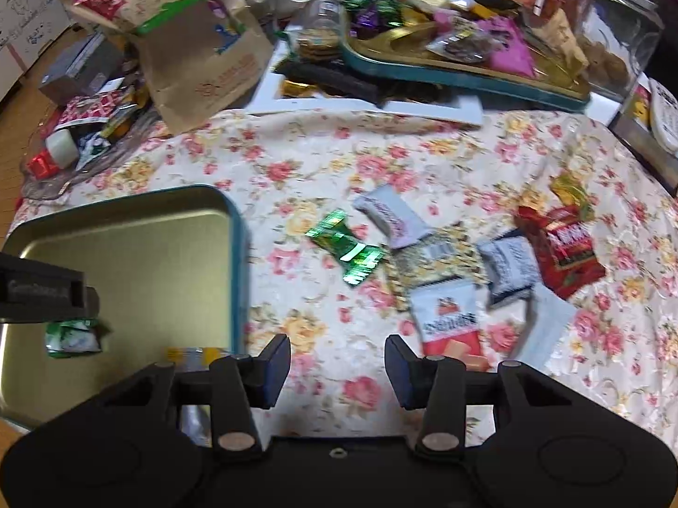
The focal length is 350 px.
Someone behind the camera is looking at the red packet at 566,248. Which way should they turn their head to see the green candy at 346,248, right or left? left
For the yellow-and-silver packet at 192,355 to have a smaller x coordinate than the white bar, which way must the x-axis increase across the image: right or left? right
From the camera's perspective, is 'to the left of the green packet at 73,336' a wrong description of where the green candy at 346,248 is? yes
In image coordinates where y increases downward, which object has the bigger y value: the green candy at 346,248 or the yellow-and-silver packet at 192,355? the yellow-and-silver packet
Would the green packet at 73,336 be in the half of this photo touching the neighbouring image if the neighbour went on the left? yes
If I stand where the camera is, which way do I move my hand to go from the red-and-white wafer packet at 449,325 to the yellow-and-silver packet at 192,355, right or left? left
